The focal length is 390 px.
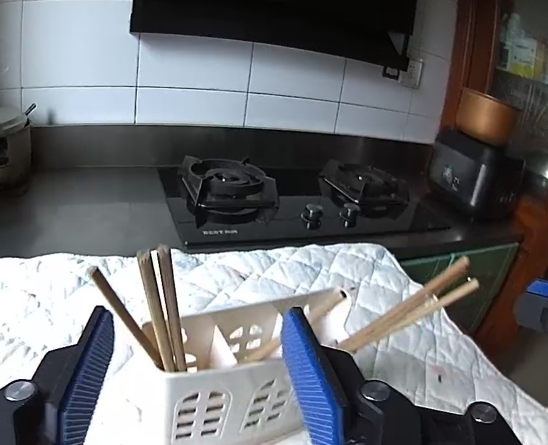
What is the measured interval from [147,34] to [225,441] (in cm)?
98.0

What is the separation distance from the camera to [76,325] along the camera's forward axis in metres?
0.433

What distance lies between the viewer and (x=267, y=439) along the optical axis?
13.44 inches

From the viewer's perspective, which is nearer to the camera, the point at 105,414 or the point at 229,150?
the point at 105,414

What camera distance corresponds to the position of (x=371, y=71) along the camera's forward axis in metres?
1.242

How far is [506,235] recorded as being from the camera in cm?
109.2

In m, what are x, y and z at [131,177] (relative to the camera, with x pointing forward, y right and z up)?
(0.964, -0.371, 0.120)

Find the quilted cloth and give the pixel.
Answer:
(529, 429)

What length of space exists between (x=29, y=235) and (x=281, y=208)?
578mm

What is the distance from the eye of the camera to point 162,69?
0.983 m

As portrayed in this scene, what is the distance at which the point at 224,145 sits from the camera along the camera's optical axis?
1.135m

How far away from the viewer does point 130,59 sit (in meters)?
0.933

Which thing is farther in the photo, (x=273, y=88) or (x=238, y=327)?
(x=273, y=88)

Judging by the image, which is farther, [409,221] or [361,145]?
[361,145]

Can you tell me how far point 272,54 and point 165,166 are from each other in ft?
1.527

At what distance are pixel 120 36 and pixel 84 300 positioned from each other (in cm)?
75.2

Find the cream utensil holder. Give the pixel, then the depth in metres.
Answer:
[232,402], 0.279 metres

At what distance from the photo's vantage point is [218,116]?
111.2 cm

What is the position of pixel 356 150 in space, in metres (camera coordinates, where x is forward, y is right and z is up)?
(1.332, 0.297, 0.247)
